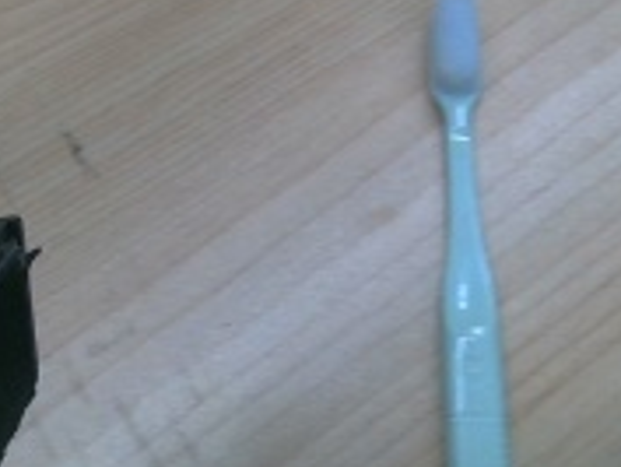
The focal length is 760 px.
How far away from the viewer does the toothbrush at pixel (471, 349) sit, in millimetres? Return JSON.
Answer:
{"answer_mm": 168}
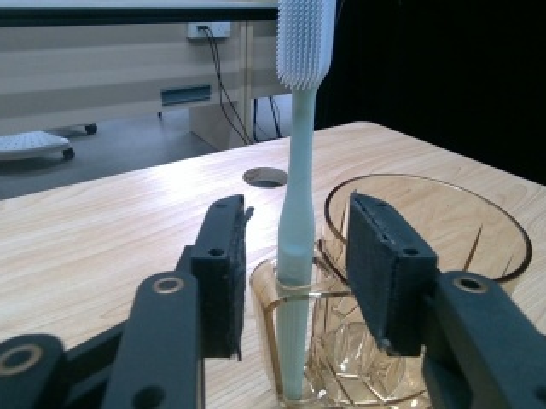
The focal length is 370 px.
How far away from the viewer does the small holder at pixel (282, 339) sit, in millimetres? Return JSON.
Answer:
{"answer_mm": 142}
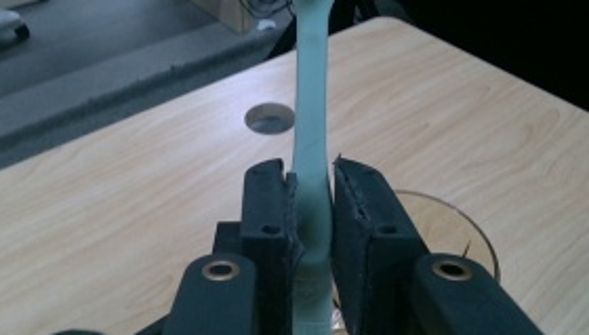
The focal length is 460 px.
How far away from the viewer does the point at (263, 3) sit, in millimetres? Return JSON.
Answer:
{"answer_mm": 1800}
